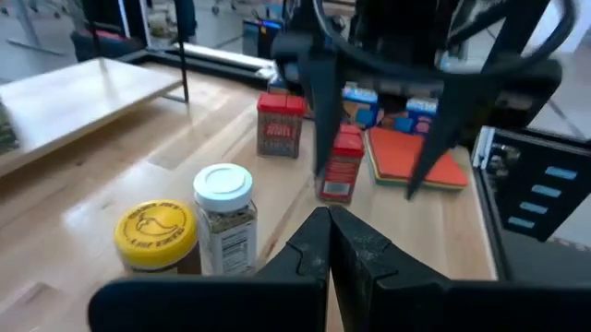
The picture puts point [182, 81] at a depth of twenty-one inches.
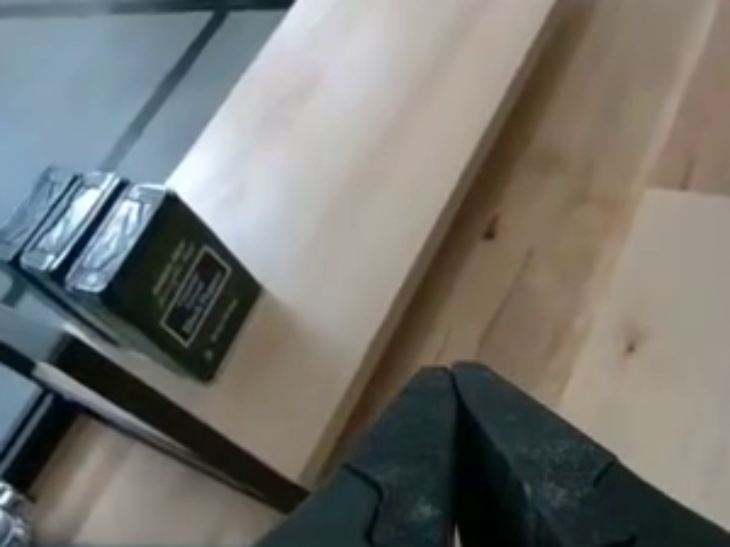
The picture puts point [276, 142] at a depth of eighteen inches.
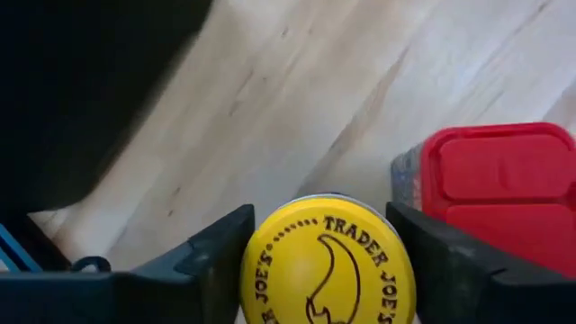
The picture puts point [113, 51] at a depth of seven inches.
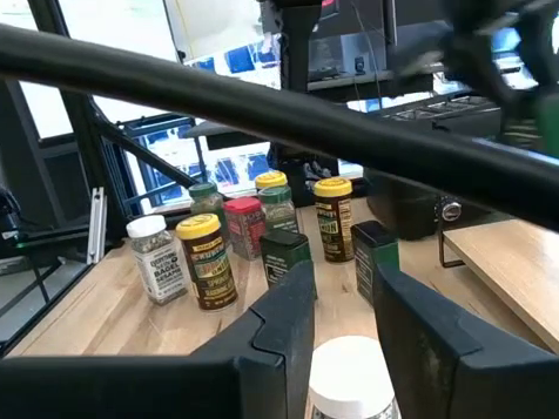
The picture puts point [470, 134] at a depth of nineteen inches.
